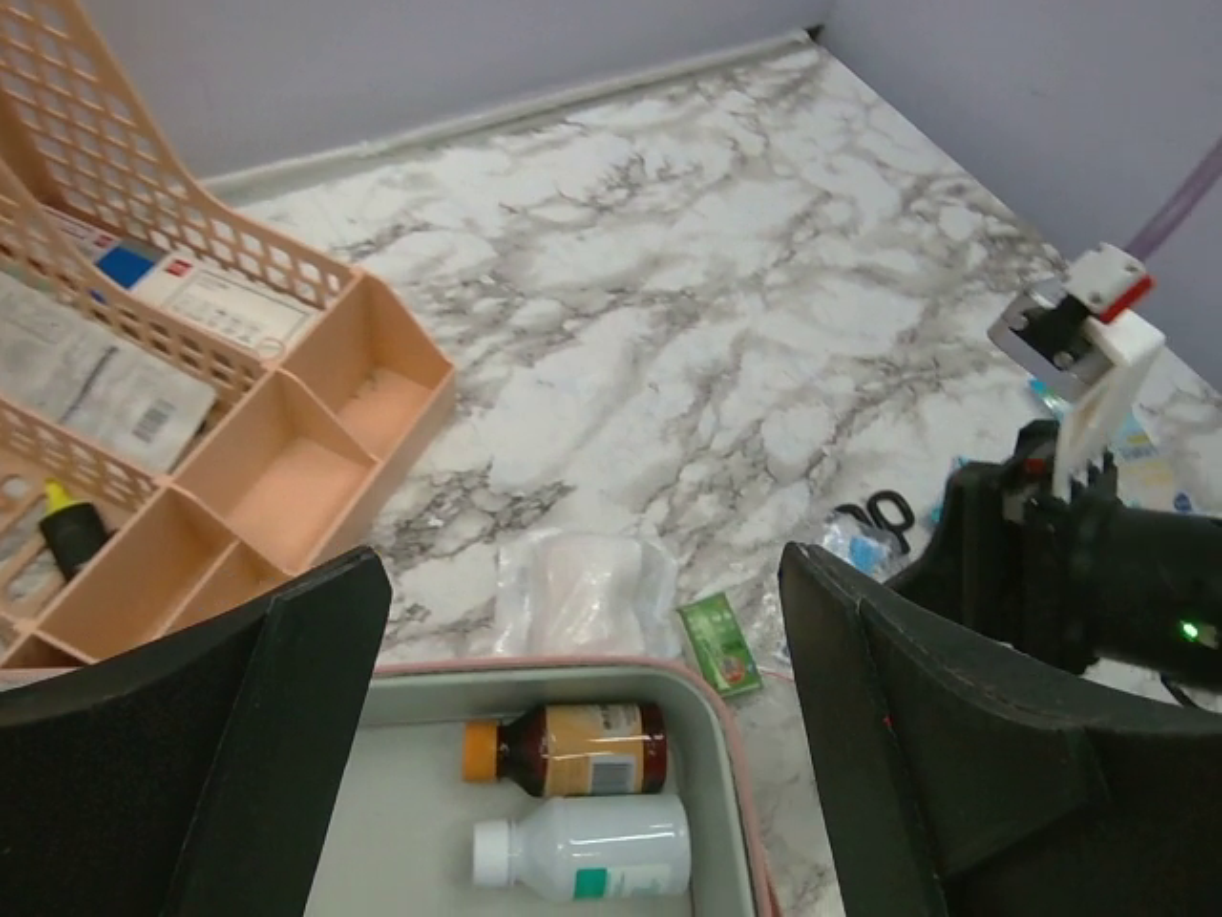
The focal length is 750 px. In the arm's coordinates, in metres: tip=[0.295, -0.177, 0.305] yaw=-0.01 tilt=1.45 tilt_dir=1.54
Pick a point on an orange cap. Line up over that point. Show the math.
Orange cap: at (482, 736)
Going straight down, the gripper lands at: (506, 798)
Offset right in the picture ≈ -0.014 m
Offset up in the picture ≈ 0.022 m
Picture right, in the arm's axes = (cos(yaw), sin(yaw)) = (cos(-0.01), sin(-0.01)) = (1.000, -0.010)
Picture up, in the arm's axes = (-sin(yaw), cos(yaw)) = (0.010, 1.000)
Move = offset right × picture right + offset up × picture up = -0.014 × (1.000, -0.010) + 0.022 × (0.010, 1.000) = (-0.014, 0.022) m
Target = tip + move = (0.295, -0.177) + (-0.014, 0.022) = (0.281, -0.155) m
Distance to move = √((-0.014)² + 0.022²) = 0.026 m
Lined up before moving (within 0.02 m)? 0.026 ≥ 0.02, so no
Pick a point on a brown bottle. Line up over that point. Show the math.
Brown bottle: at (562, 749)
Going straight down, the gripper lands at: (506, 798)
Offset right in the picture ≈ 0.024 m
Offset up in the picture ≈ 0.015 m
Picture right, in the arm's axes = (cos(yaw), sin(yaw)) = (cos(-0.01), sin(-0.01)) = (1.000, -0.010)
Picture up, in the arm's axes = (-sin(yaw), cos(yaw)) = (0.010, 1.000)
Move = offset right × picture right + offset up × picture up = 0.024 × (1.000, -0.010) + 0.015 × (0.010, 1.000) = (0.024, 0.015) m
Target = tip + move = (0.295, -0.177) + (0.024, 0.015) = (0.319, -0.162) m
Distance to move = √(0.024² + 0.015²) = 0.028 m
Lined up before moving (within 0.02 m)? 0.028 ≥ 0.02, so no
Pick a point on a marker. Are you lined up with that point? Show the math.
Marker: at (73, 533)
Going straight down, the gripper lands at: (506, 798)
Offset right in the picture ≈ -0.238 m
Offset up in the picture ≈ 0.123 m
Picture right, in the arm's axes = (cos(yaw), sin(yaw)) = (cos(-0.01), sin(-0.01)) = (1.000, -0.010)
Picture up, in the arm's axes = (-sin(yaw), cos(yaw)) = (0.010, 1.000)
Move = offset right × picture right + offset up × picture up = -0.238 × (1.000, -0.010) + 0.123 × (0.010, 1.000) = (-0.237, 0.125) m
Target = tip + move = (0.295, -0.177) + (-0.237, 0.125) = (0.058, -0.052) m
Distance to move = √((-0.237)² + 0.125²) = 0.268 m
Lined up (within 0.02 m)? 0.268 ≥ 0.02, so no
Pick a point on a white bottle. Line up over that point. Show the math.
White bottle: at (613, 845)
Going straight down, the gripper lands at: (506, 798)
Offset right in the picture ≈ 0.048 m
Offset up in the picture ≈ -0.026 m
Picture right, in the arm's axes = (cos(yaw), sin(yaw)) = (cos(-0.01), sin(-0.01)) = (1.000, -0.010)
Picture up, in the arm's axes = (-sin(yaw), cos(yaw)) = (0.010, 1.000)
Move = offset right × picture right + offset up × picture up = 0.048 × (1.000, -0.010) + (-0.026) × (0.010, 1.000) = (0.048, -0.026) m
Target = tip + move = (0.295, -0.177) + (0.048, -0.026) = (0.343, -0.203) m
Distance to move = √(0.048² + (-0.026)²) = 0.055 m
Lined up before moving (within 0.02 m)? 0.055 ≥ 0.02, so no
